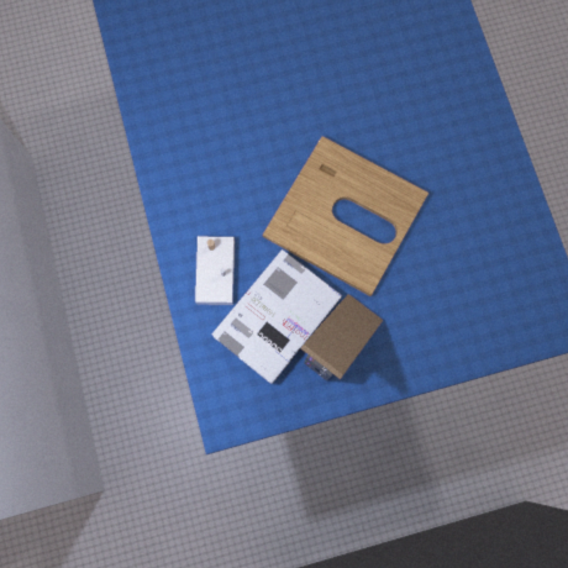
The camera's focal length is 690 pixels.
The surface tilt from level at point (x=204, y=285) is 0°.
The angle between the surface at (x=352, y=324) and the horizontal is 46°.
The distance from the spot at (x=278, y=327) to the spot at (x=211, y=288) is 13 cm.
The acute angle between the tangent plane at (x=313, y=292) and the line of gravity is 90°.
